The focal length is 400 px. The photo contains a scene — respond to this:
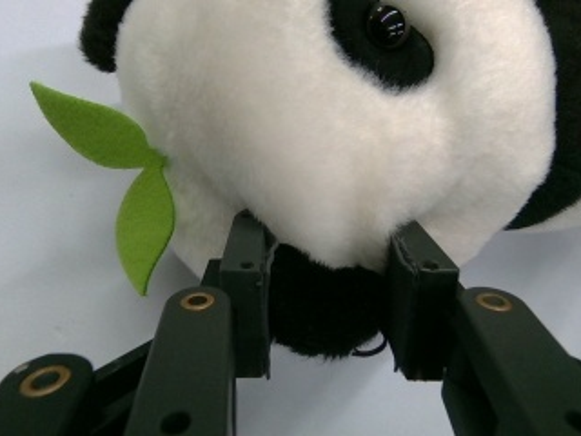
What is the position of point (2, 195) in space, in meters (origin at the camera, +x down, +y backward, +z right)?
(-0.008, -0.136, -0.101)

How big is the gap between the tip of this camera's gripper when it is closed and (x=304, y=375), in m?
0.06

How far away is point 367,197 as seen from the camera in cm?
8.1

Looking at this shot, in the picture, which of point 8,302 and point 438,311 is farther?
point 8,302

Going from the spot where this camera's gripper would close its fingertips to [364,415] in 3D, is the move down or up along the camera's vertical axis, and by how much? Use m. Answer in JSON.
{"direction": "down", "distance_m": 0.067}

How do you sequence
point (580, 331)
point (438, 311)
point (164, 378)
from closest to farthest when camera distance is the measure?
point (164, 378) < point (438, 311) < point (580, 331)

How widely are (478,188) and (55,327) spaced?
0.13 metres

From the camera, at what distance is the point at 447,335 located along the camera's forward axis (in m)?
0.08

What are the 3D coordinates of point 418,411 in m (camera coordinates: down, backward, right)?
(0.077, -0.157, 0.051)

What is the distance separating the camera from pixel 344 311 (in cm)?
9.1

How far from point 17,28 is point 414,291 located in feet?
0.64

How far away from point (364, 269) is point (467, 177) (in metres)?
0.03

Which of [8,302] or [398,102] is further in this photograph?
[8,302]

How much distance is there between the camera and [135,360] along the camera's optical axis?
0.07 m

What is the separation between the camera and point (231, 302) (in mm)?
75

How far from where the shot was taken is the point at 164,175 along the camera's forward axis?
10.1 centimetres

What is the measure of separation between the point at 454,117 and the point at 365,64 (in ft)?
0.08

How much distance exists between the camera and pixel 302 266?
0.295ft

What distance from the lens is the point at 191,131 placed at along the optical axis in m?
0.09

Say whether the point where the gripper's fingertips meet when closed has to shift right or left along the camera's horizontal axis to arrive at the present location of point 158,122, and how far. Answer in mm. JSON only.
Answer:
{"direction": "left", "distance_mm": 40}

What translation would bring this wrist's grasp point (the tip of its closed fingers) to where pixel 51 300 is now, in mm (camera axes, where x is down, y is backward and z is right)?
(19, -13, -86)

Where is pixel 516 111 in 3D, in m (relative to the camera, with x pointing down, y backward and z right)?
(-0.026, -0.096, 0.055)

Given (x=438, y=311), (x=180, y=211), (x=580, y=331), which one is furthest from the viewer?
(x=580, y=331)

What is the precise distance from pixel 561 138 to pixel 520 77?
3.2cm

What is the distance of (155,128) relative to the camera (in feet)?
0.31

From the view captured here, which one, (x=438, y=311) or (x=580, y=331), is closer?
(x=438, y=311)

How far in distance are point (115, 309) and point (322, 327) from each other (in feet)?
0.26
